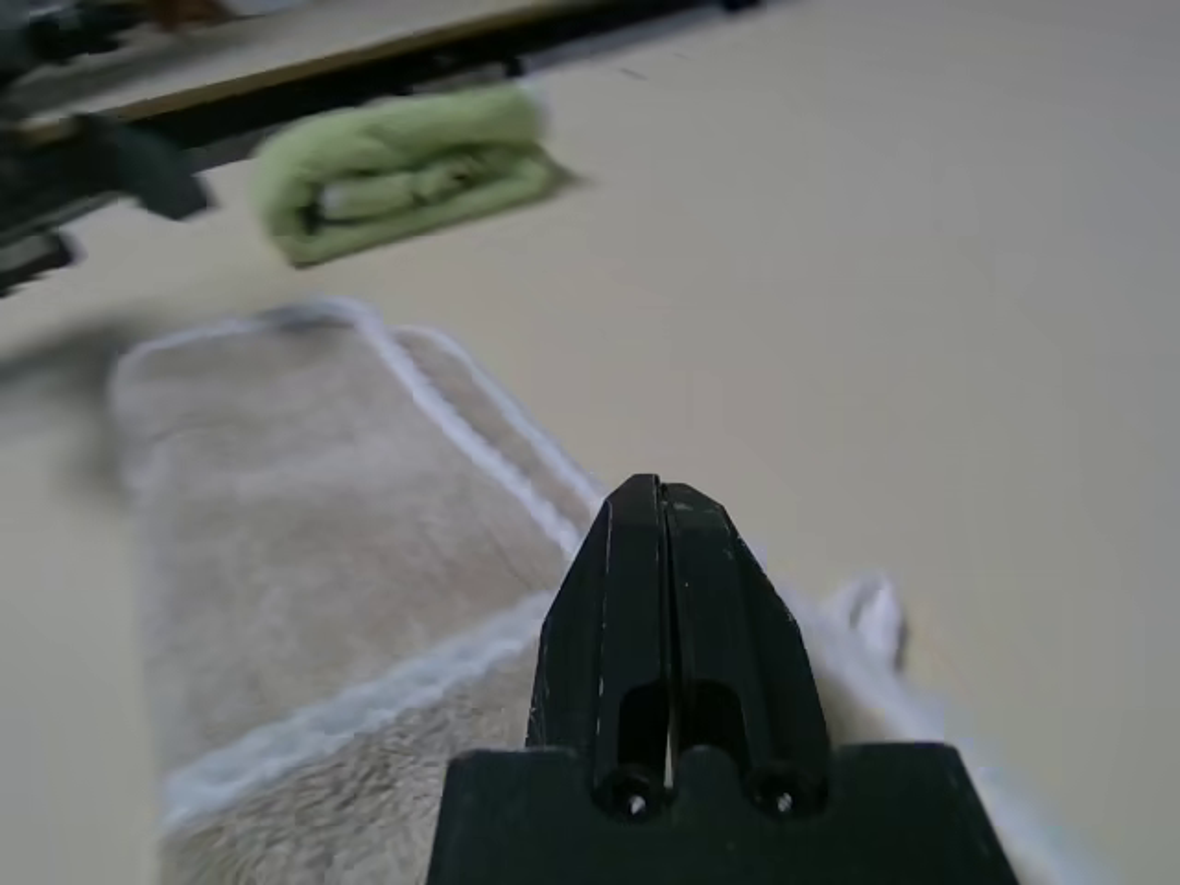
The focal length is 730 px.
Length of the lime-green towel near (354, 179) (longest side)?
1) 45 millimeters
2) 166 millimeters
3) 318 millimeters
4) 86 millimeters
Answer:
2
